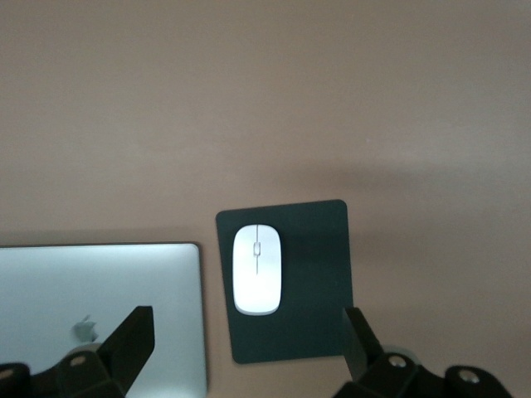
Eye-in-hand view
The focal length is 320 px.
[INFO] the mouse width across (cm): 6
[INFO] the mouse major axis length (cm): 12
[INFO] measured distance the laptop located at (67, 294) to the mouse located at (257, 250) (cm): 25
